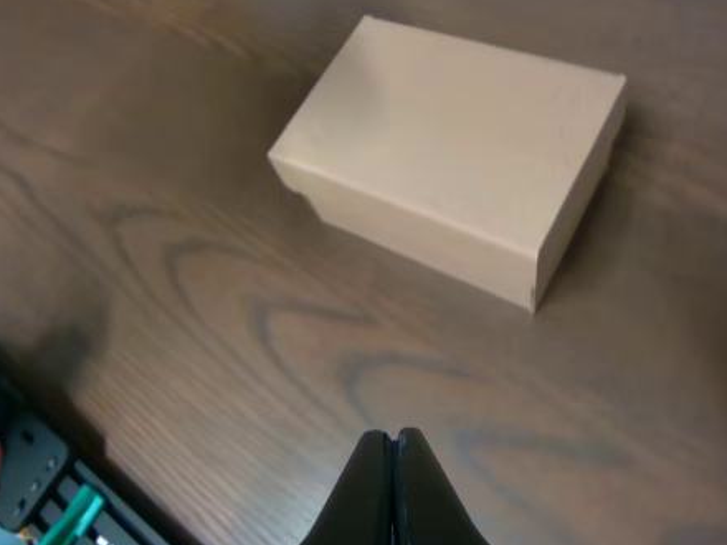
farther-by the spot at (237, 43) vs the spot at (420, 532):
52.3 cm
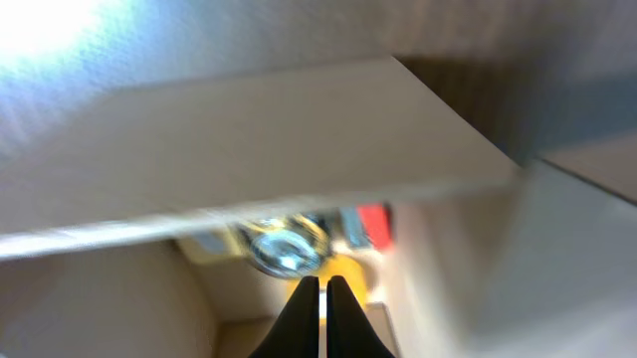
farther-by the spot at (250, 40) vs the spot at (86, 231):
7.5 cm
